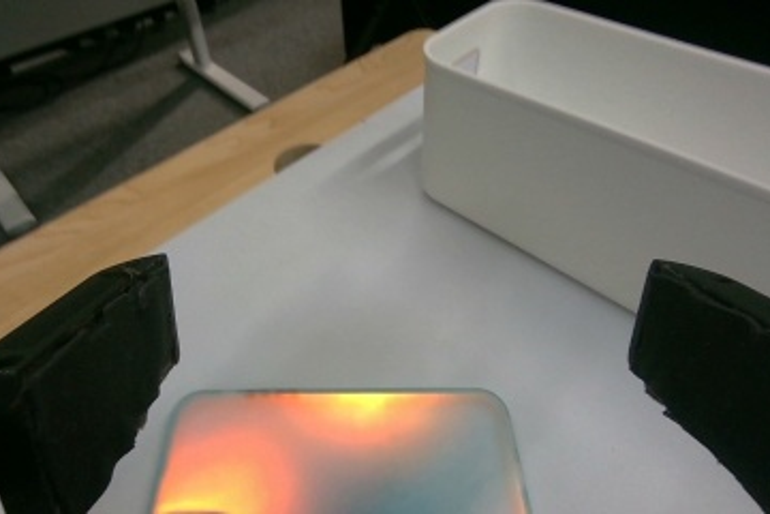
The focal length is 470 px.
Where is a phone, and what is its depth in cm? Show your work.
Position in the image: (281, 452)
Opposite edges: (165, 451), (516, 451)
Span in pixels = 516 − 165 = 351 px
True span ≈ 14.8 cm
Depth = focal length × true span / span in pixels = 470 × 14.8 / 351 = 19.8 cm
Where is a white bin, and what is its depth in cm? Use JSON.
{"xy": [619, 142], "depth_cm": 18.6}
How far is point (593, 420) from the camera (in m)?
0.205
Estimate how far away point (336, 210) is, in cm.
29.3
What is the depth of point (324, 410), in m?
0.206
